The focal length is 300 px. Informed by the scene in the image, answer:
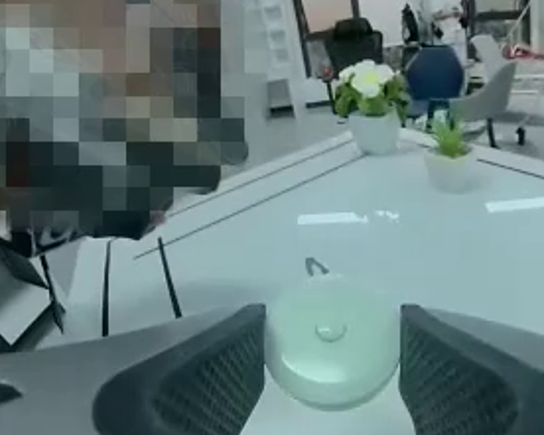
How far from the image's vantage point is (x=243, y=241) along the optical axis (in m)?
0.359

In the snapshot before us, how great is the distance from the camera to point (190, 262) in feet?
1.145

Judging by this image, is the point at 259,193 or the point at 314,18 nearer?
the point at 259,193

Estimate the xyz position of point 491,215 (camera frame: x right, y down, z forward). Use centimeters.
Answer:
(23.3, 0.6, 26.8)

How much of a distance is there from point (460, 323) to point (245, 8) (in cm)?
456.6

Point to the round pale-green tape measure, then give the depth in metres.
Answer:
(332, 345), 0.101 metres

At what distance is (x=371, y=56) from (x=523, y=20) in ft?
10.211

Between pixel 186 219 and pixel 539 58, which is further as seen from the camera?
pixel 539 58

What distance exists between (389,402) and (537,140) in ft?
8.827

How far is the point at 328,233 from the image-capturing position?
329mm

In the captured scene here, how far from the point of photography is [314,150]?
55.2cm

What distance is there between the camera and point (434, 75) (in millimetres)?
1738

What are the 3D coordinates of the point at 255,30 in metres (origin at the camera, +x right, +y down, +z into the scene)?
(-0.321, -2.603, 3.709)

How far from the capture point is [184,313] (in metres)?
0.283

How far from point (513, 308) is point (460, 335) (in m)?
0.175

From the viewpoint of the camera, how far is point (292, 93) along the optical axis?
389.0cm

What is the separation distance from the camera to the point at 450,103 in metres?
1.153

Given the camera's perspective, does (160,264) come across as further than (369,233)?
Yes
